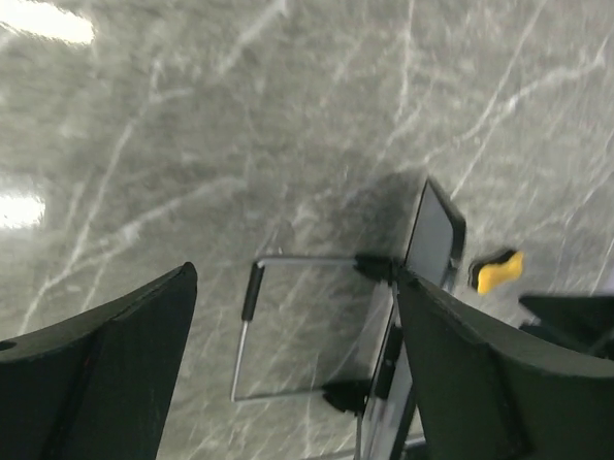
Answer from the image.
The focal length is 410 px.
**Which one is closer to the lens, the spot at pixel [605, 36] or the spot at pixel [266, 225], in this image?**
The spot at pixel [266, 225].

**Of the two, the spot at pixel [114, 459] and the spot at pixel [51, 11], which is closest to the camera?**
The spot at pixel [114, 459].

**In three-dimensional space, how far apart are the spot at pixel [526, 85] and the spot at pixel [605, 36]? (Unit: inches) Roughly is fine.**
Approximately 5 in.

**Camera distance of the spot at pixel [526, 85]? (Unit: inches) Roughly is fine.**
Approximately 16 in.

